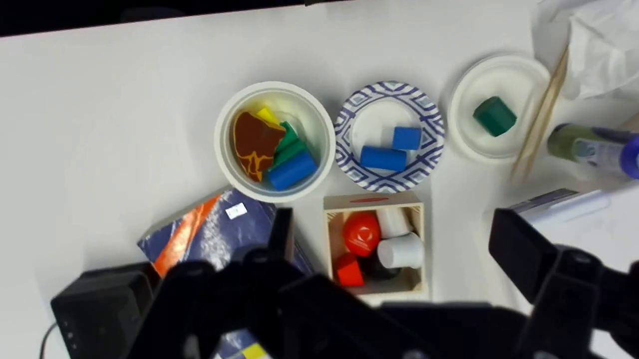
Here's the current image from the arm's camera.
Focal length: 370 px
(1) Quick one: depth of the plain white plate at (465, 117)?
Solution: It's 0.52 metres away.
(2) What distance separates the surface at (626, 159) from the wooden box at (374, 202)?
Solution: Estimated: 0.29 metres.
(3) How far away does the blue cylinder at (292, 170) sit from the point where this was shot?
Solution: Somewhere near 0.49 metres.
(4) Need depth of the green block at (495, 116) from the camera.
Solution: Close to 0.49 metres.
(5) How far away from the viewer does the deep white bowl at (225, 129) sit?
Solution: Approximately 0.46 metres.
(6) I want the one farther from the camera, the surface at (60, 338) or the wooden box at (374, 202).
Solution: the surface at (60, 338)
